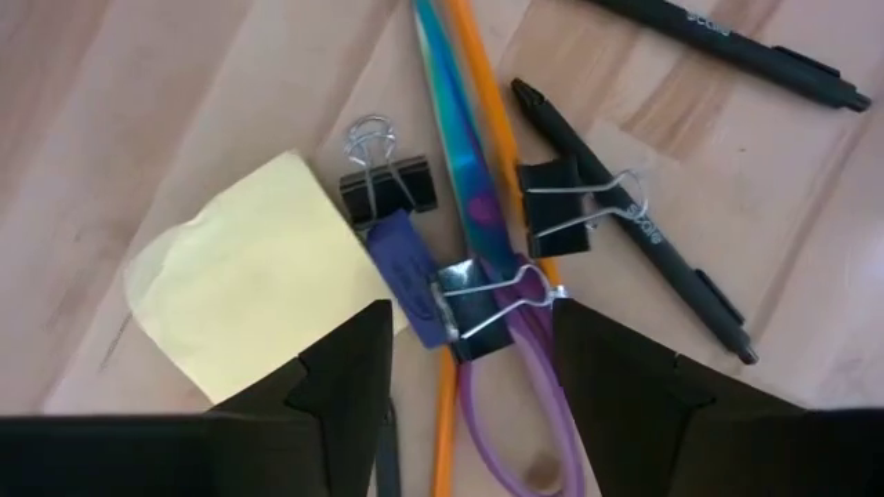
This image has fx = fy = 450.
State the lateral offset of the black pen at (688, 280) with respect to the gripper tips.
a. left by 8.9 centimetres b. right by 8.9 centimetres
b
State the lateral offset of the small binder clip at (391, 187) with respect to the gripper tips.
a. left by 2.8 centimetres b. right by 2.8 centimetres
a
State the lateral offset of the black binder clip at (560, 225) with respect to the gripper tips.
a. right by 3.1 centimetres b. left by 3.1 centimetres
a
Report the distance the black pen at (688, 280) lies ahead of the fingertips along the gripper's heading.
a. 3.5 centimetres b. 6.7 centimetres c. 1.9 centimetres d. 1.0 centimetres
b
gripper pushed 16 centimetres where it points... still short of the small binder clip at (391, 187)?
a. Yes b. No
b
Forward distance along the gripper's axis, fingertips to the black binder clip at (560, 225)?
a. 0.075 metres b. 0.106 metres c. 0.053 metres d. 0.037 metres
c
